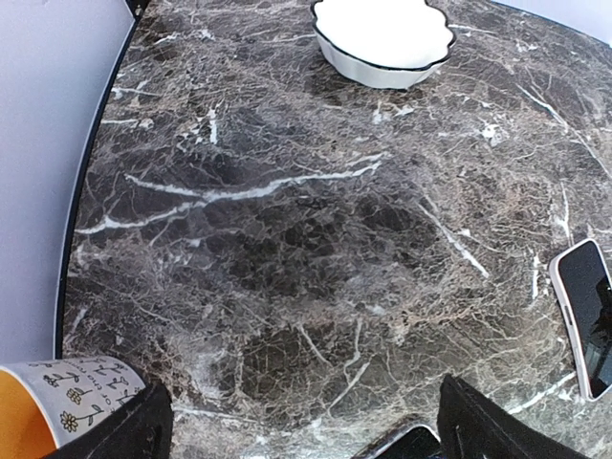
How much more distant from the viewpoint is the point at column 337, row 18 than the point at column 525, row 274 (centimeters)? Reply in plain English. -> Along the viewing axis, the point at column 337, row 18 lies beyond the point at column 525, row 274 by 5 cm.
Estimate the distance between the camera and the point at column 170, row 297. (Unit: centimeters) Reply in plain English. -> From where the picture was taken, the point at column 170, row 297 is about 24 cm away.
What's the camera's distance to the point at column 337, row 39 (centimeters)? Reply in plain English. -> In this image, the depth of the point at column 337, row 39 is roughly 28 cm.
The point at column 337, row 39 and the point at column 337, row 18: distance (centimeters)? Reply in plain English. -> Measured point to point, the point at column 337, row 39 and the point at column 337, row 18 are 4 cm apart.
The point at column 309, row 249 is how far from the camera (centimeters)? Reply in plain English. -> From the viewpoint of this photo, the point at column 309, row 249 is 25 cm away.
Estimate, in the real 3D scene, the distance from the point at column 525, row 274 to the point at column 315, row 183. (Unit: centimeters) Reply in plain English. -> Measured in 3D, the distance from the point at column 525, row 274 to the point at column 315, row 183 is 20 cm.
Distance between the point at column 309, row 249 and the point at column 170, row 297 please
(Unit: centimeters) Reply in plain English. -> The segment joining the point at column 309, row 249 and the point at column 170, row 297 has a length of 12 cm.
Need depth of the point at column 264, row 104 from the camera. (Unit: centimeters) Reply in plain English. -> From where the picture was taken, the point at column 264, row 104 is about 28 cm away.
